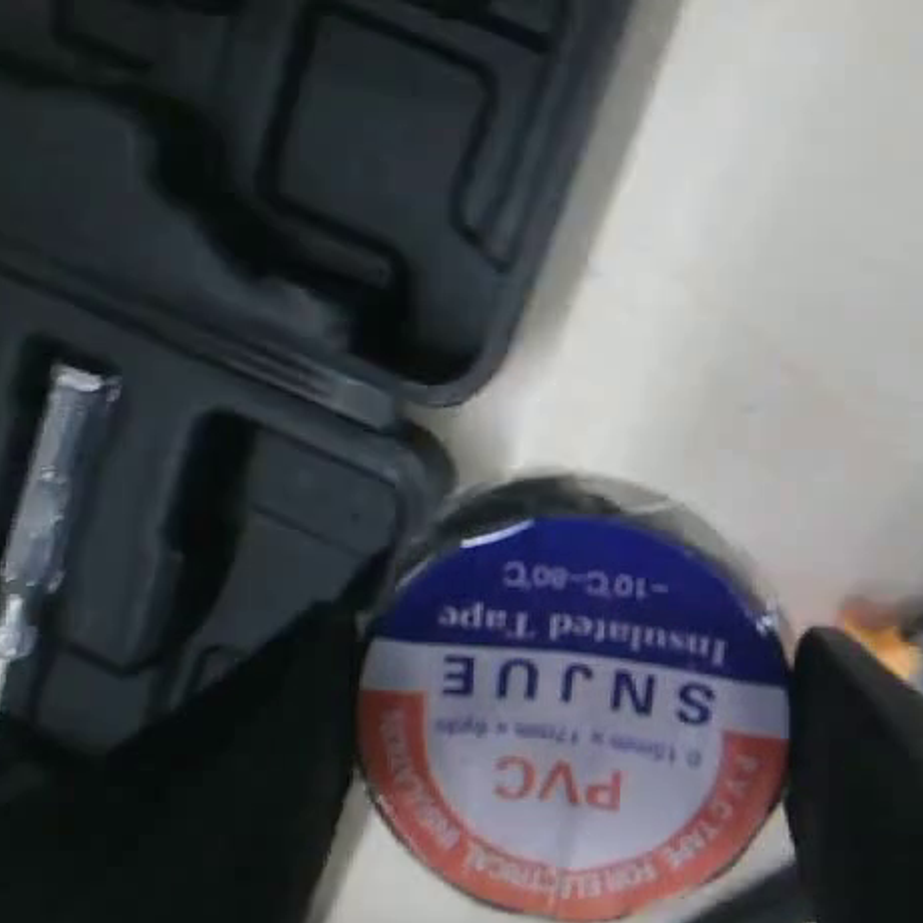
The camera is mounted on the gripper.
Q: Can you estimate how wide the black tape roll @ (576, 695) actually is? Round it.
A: About 5 cm.
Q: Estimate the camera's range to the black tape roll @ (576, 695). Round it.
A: About 11 cm.
